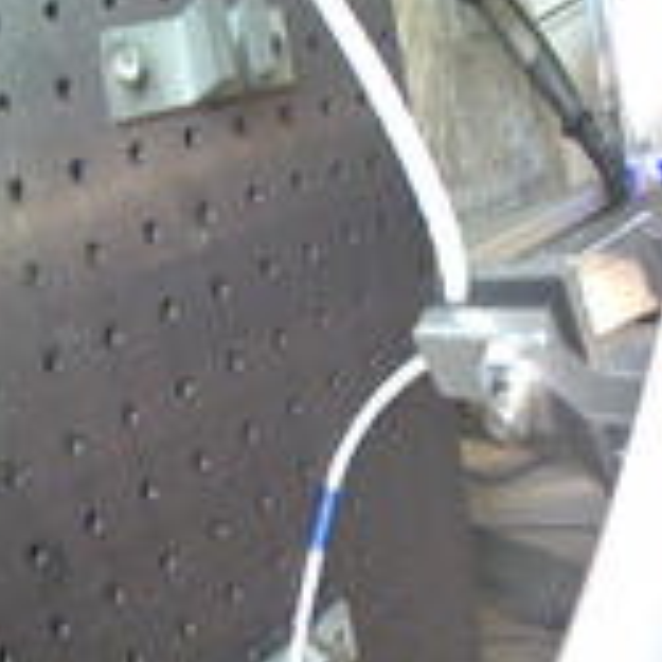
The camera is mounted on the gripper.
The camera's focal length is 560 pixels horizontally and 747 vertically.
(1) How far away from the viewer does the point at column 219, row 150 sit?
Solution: 233 mm.
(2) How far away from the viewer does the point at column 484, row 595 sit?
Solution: 823 mm.
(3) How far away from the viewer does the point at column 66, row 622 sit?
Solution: 196 mm.
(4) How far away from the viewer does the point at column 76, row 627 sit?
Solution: 197 mm.
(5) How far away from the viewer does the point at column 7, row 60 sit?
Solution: 176 mm.
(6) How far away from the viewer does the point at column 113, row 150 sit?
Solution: 204 mm.
